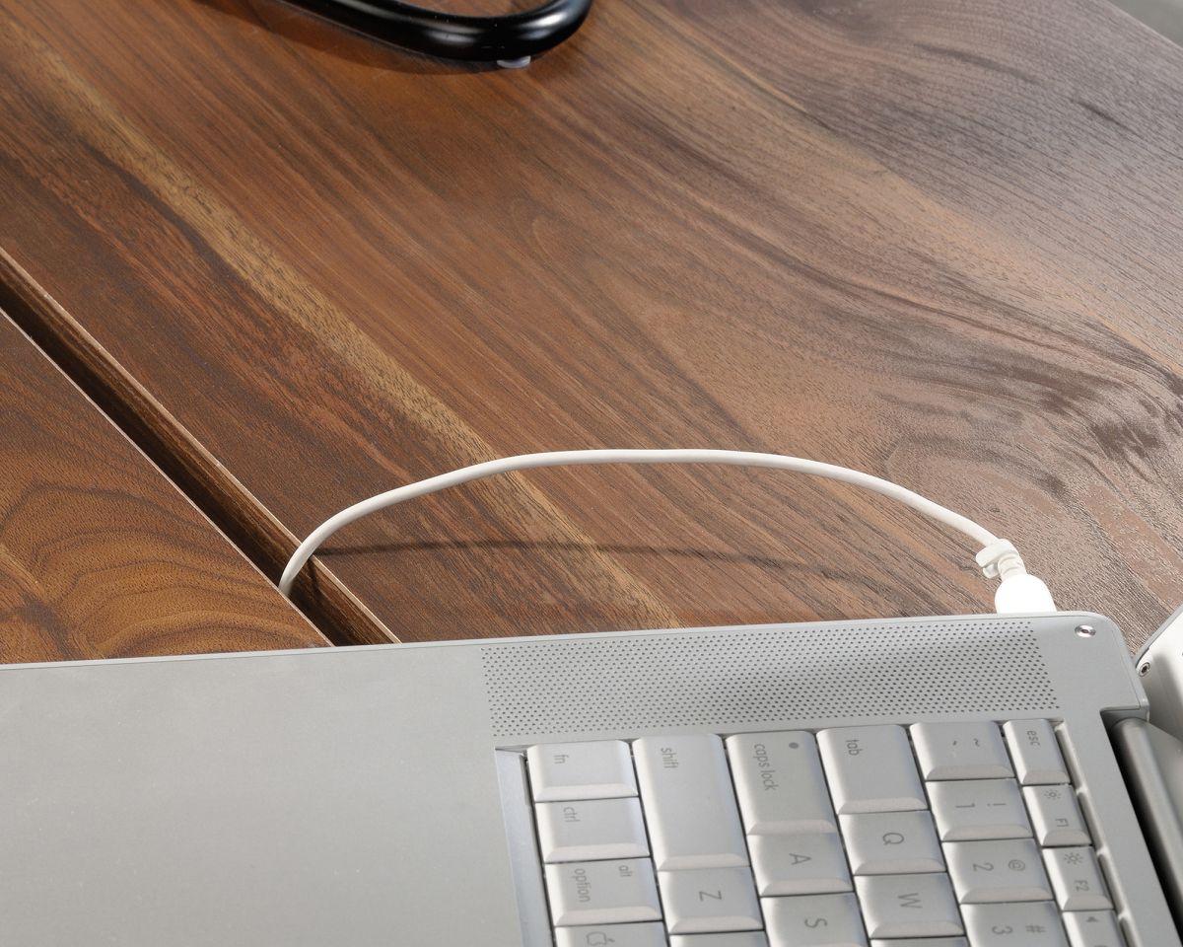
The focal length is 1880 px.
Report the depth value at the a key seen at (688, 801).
It's 35.7 centimeters away.
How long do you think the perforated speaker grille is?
11.2 centimeters end to end.
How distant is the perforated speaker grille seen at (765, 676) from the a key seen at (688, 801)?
It's about 3.5 centimeters.
